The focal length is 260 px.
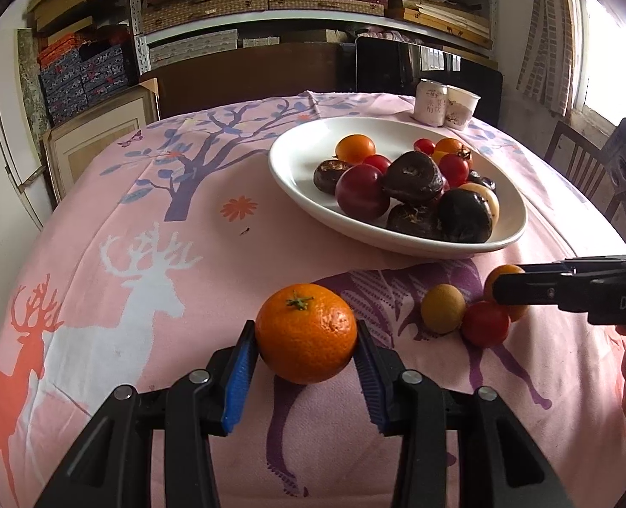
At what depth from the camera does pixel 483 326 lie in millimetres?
128

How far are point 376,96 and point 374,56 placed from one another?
588 millimetres

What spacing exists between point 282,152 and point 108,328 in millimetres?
208

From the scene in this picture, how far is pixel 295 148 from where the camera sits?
0.255m

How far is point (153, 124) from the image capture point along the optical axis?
45.3cm

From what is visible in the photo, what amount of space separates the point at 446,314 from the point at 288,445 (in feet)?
0.357

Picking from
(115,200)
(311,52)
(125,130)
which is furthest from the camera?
(311,52)

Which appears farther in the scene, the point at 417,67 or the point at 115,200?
the point at 417,67

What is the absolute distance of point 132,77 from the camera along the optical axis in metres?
0.769

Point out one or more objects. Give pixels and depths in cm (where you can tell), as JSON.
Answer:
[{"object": "wooden chair", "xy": [581, 162]}, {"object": "red tomato", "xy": [485, 324], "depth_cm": 12.7}, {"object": "white plate", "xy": [304, 183], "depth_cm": 22.9}, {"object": "mandarin", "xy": [306, 333], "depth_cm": 9.6}, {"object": "small yellow fruit", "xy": [443, 309], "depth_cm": 13.4}]

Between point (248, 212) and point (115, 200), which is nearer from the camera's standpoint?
point (248, 212)

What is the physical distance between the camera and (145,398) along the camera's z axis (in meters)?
0.064

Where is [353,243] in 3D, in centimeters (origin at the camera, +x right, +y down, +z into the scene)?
(2.9, -0.8, 19.0)

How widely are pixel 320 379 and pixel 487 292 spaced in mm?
127

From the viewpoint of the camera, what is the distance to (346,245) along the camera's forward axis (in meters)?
0.188

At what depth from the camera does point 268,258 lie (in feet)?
0.592

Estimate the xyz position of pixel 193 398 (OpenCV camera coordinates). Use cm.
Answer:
(-3.4, 4.1, 6.1)

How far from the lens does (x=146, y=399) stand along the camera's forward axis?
0.064 metres
